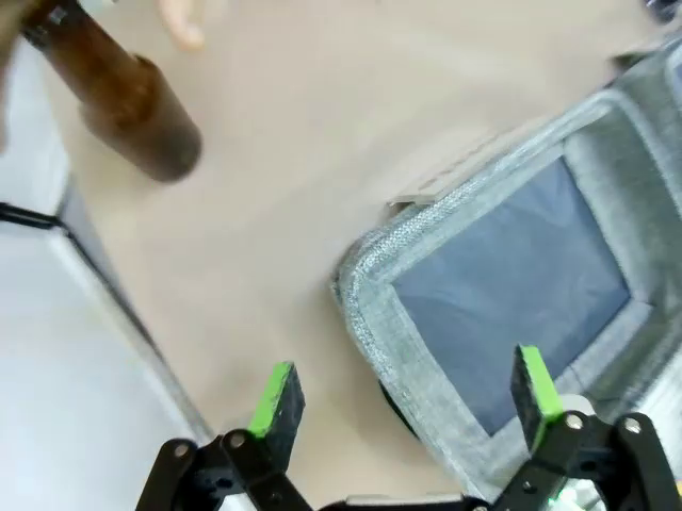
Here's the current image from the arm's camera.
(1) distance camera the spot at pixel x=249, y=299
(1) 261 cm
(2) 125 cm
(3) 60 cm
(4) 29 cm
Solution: (4)
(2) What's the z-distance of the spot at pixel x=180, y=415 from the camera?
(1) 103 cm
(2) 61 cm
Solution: (1)
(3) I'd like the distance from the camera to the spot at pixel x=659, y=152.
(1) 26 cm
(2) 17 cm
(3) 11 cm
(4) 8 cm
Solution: (1)
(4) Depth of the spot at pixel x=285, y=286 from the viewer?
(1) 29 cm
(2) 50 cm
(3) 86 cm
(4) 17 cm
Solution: (1)
